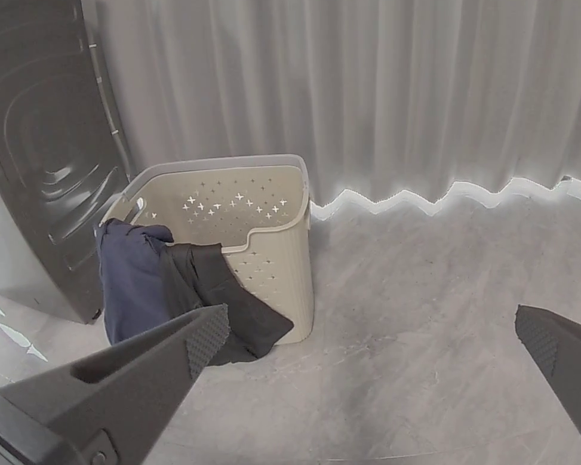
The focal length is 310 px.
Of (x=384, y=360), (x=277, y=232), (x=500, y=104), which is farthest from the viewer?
(x=500, y=104)

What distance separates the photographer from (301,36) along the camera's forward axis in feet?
2.370

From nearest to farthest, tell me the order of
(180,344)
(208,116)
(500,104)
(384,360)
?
(180,344)
(384,360)
(500,104)
(208,116)

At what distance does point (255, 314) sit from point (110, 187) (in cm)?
58.2

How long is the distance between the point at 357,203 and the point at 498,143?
1.736ft

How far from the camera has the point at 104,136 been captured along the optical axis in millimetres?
803

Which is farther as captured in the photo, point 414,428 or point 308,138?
point 308,138

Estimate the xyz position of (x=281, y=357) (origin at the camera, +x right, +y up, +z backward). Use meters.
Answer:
(-0.026, -0.276, -0.696)

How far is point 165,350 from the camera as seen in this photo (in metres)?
0.083

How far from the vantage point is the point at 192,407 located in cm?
63.2

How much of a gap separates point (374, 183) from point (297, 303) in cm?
53.5

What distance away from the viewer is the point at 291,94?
85.2cm

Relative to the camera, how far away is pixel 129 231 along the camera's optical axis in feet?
1.642

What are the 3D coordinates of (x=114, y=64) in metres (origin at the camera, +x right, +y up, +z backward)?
(-0.572, 0.473, -0.830)

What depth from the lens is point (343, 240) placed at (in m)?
0.949

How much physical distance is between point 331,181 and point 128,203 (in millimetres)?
604

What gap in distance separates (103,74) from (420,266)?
3.426 feet

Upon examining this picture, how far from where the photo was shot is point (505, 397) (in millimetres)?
510

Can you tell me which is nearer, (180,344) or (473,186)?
(180,344)

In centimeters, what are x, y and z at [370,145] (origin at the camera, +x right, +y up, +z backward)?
(24.8, 26.9, -92.7)

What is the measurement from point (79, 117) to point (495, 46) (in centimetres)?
116.2

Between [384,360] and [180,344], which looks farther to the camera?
[384,360]

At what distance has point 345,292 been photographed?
2.628 feet
